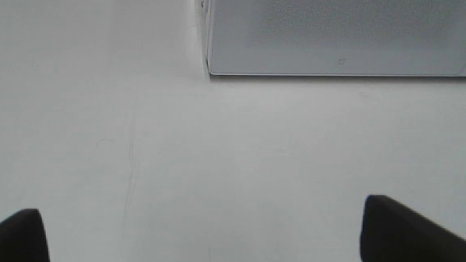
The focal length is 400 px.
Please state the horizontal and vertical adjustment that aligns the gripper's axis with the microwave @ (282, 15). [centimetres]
Shift it 9.3 cm to the right and 3.6 cm up.
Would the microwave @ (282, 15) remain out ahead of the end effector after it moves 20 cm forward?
yep
